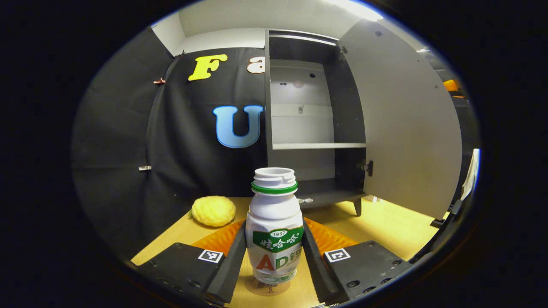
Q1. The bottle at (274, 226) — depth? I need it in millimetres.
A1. Roughly 92 mm.

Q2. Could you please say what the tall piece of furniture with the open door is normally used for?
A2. It is normally used for storing things on its shelves.

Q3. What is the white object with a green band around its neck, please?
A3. A plastic bottle.

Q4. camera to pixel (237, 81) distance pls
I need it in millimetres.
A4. Roughly 808 mm.

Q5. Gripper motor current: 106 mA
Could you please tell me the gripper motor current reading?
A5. It is 106 mA.

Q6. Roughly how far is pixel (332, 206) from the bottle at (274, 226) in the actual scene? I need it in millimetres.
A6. Roughly 593 mm.

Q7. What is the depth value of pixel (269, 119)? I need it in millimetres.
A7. Roughly 366 mm.

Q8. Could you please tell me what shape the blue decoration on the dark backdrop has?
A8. The letter U.

